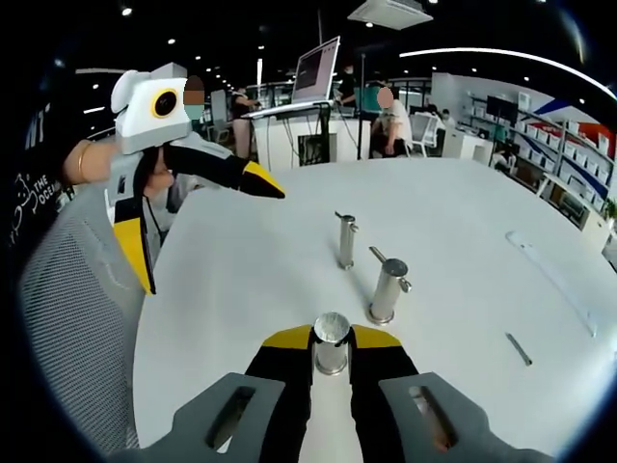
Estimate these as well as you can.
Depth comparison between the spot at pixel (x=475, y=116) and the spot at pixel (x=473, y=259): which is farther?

spot at pixel (x=475, y=116)

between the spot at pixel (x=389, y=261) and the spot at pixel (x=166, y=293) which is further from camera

spot at pixel (x=166, y=293)

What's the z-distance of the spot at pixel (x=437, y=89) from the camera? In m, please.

3.799

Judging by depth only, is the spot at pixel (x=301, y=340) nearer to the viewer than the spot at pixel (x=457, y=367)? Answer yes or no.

Yes

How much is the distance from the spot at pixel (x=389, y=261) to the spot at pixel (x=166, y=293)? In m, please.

0.248

